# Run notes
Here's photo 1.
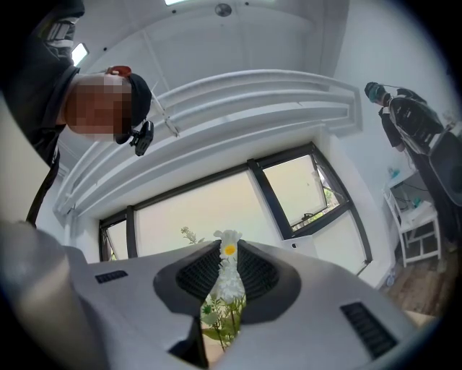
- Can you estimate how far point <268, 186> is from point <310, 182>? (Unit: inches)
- 25.9 inches
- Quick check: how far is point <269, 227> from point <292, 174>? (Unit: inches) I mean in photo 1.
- 27.7 inches
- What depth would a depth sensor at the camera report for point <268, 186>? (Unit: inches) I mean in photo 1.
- 40.3 inches
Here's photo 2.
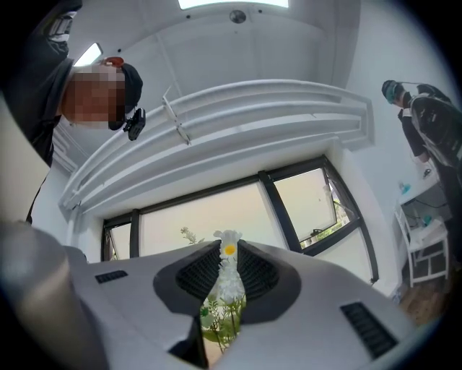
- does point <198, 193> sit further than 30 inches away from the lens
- Yes
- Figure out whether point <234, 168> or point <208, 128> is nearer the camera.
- Point <208, 128>
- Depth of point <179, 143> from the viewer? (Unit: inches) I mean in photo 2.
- 32.7 inches
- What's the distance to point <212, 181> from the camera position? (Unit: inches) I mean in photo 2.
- 42.3 inches
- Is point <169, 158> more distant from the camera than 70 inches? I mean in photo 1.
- No
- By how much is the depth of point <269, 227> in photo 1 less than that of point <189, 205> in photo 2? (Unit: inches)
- 8.2 inches
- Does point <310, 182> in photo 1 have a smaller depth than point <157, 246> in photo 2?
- No
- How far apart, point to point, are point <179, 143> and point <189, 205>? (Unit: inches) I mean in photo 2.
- 26.3 inches
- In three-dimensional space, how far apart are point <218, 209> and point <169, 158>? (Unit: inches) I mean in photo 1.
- 28.0 inches
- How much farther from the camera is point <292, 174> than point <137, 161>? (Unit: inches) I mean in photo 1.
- 12.7 inches
